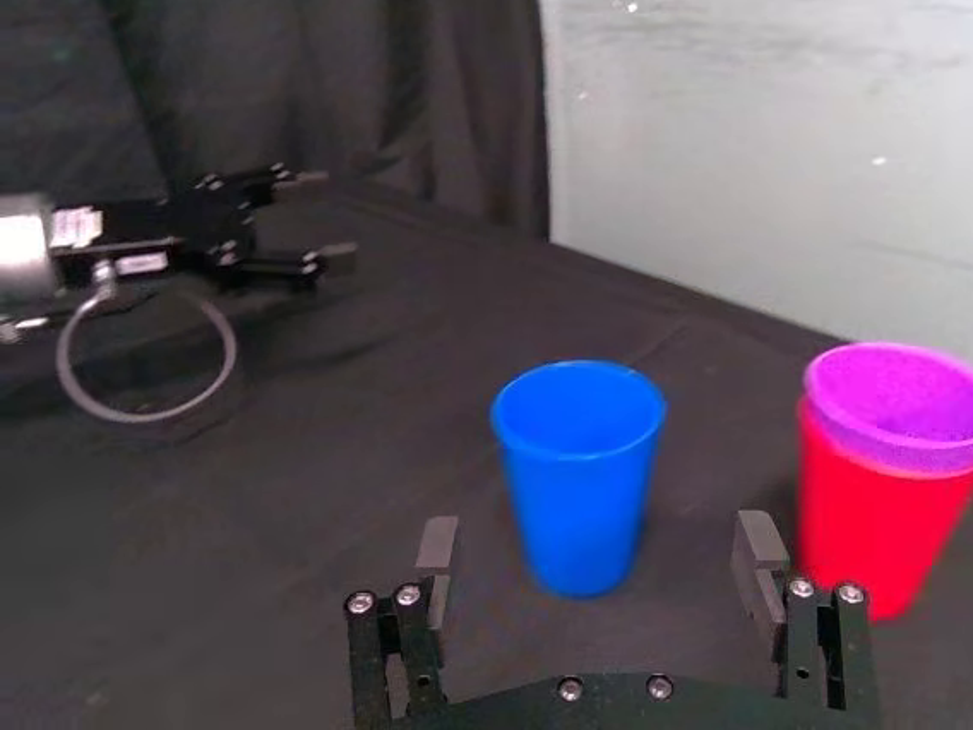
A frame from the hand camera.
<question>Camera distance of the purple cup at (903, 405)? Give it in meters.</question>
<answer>approx. 0.269 meters</answer>
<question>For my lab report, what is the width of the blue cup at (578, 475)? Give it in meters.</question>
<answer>approx. 0.056 meters</answer>
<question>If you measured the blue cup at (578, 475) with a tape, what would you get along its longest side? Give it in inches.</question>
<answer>approx. 3.9 inches</answer>
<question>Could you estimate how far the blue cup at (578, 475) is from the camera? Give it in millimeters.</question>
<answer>approx. 235 millimeters</answer>
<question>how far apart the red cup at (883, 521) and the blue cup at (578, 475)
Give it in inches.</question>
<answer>approx. 4.2 inches</answer>
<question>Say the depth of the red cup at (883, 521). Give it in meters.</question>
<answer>approx. 0.231 meters</answer>
